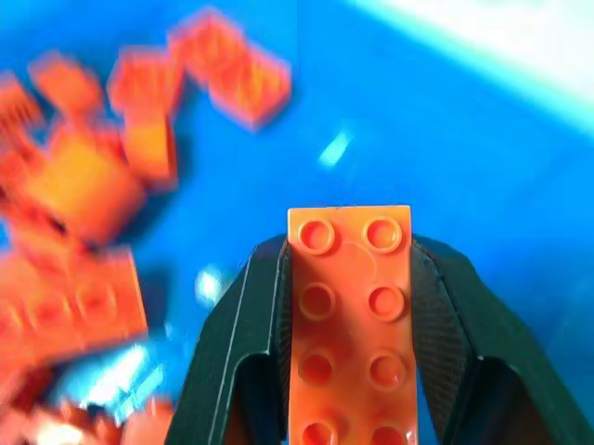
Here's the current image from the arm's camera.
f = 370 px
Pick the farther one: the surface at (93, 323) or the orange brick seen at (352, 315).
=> surface at (93, 323)
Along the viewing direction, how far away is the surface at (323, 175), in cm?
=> 18.0
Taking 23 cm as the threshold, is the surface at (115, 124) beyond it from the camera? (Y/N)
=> N
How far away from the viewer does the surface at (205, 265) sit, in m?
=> 0.161
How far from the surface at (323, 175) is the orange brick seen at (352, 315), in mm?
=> 105
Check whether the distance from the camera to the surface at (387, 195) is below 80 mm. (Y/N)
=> N
